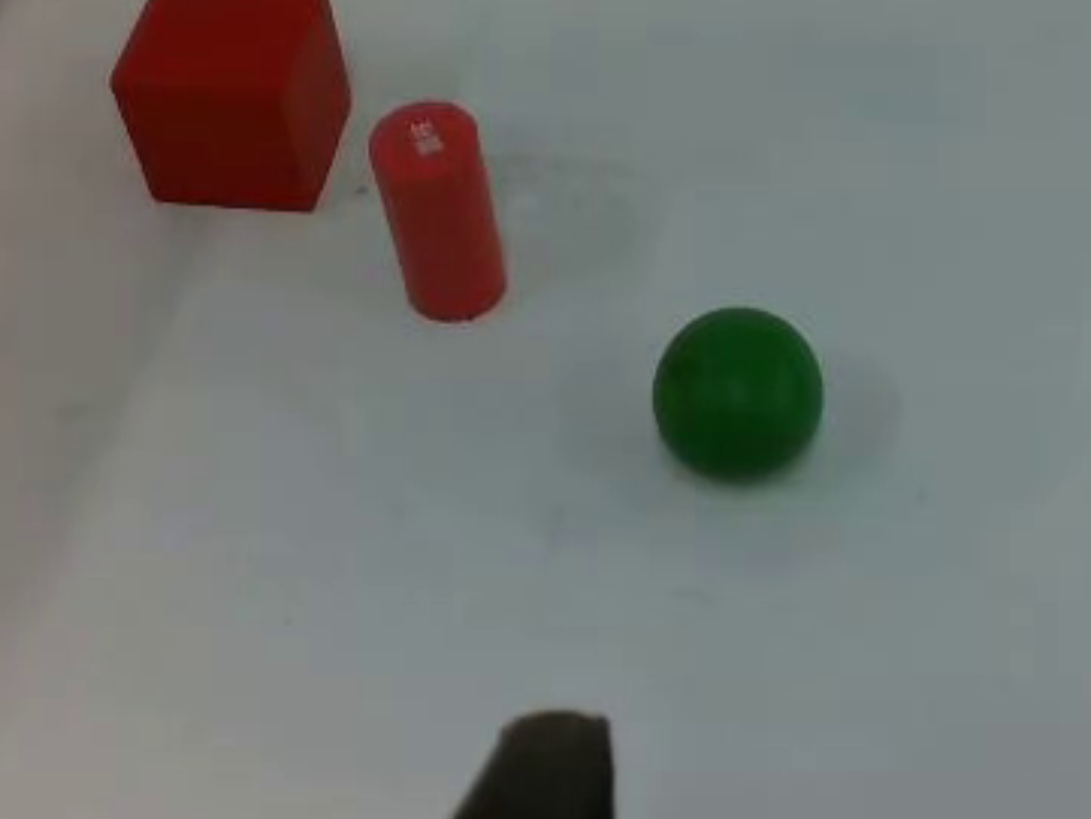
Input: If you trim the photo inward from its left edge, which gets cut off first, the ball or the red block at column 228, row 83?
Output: The red block
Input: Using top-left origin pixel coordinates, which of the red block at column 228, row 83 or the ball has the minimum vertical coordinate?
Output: The red block
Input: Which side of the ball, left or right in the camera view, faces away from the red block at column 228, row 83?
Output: Right
